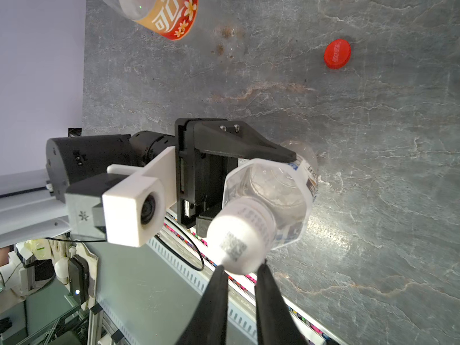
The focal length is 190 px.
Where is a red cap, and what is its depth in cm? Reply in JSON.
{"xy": [338, 49], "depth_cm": 23.2}
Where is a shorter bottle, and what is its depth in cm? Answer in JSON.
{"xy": [262, 218], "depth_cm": 9.6}
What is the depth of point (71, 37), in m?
0.502
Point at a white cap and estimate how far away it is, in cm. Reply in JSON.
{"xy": [241, 231], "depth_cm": 9.0}
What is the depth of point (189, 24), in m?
0.202
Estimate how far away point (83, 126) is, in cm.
56.3
